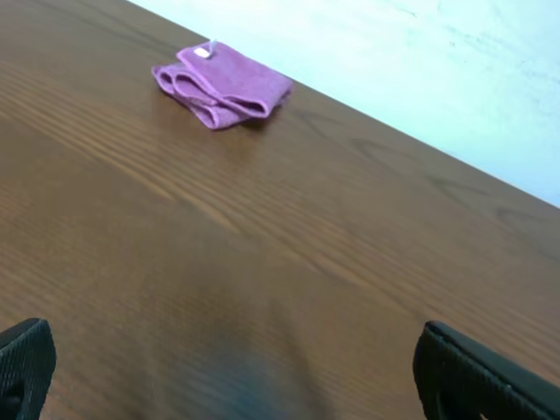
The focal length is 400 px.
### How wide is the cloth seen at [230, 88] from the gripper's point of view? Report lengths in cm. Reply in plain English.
roughly 12.3 cm

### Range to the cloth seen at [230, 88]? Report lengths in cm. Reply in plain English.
That's 43.0 cm.

